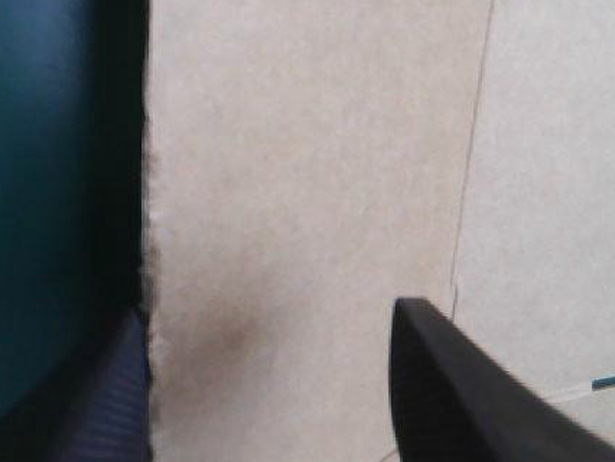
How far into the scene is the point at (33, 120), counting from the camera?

135 mm

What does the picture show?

A close-up of a plain tan, cardboard-like surface with a thin line running down it, a dark teal area on the left, and two blurry dark gripper fingers at the bottom.

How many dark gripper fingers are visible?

Two fingers.

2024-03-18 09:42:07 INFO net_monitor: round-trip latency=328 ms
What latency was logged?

The logged latency was 328 ms.

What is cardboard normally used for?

It is normally used for making boxes and packaging.

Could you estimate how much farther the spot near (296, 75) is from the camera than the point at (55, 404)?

62 mm

